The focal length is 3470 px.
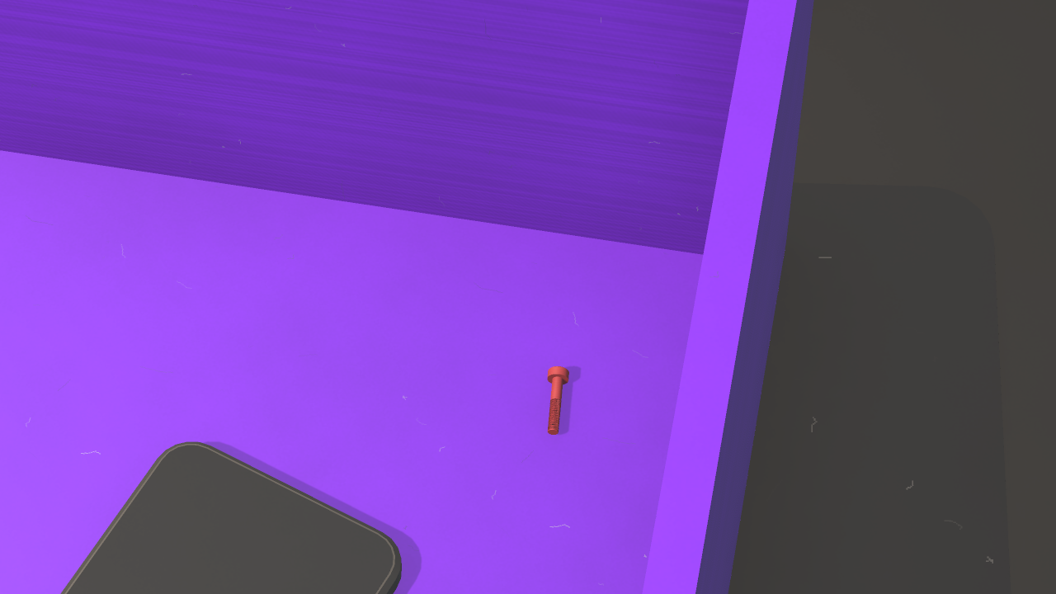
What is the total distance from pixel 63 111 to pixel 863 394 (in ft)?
0.754

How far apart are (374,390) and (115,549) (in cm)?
8.4

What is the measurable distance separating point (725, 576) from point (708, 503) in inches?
7.45

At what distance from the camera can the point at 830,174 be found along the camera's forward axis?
3.174 feet

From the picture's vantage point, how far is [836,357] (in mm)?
935

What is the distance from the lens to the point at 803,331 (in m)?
0.939

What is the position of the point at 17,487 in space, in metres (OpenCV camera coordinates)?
(-0.134, 0.050, 0.910)

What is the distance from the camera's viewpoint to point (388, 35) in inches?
35.01

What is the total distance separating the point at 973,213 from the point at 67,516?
26.2cm

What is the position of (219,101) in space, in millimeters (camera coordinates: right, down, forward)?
(-83, -52, 928)

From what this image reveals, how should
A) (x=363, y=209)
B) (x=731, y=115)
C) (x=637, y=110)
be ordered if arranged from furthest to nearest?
(x=363, y=209) > (x=637, y=110) > (x=731, y=115)

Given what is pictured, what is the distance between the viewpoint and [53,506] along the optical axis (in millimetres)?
907

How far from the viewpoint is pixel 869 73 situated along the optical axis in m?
0.986

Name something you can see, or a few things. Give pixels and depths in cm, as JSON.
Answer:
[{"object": "bolt", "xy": [557, 382], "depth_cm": 92.2}]

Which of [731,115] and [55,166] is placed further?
[55,166]

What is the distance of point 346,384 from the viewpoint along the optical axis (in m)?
0.927

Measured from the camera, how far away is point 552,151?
0.920 meters

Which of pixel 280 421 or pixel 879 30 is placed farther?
pixel 879 30
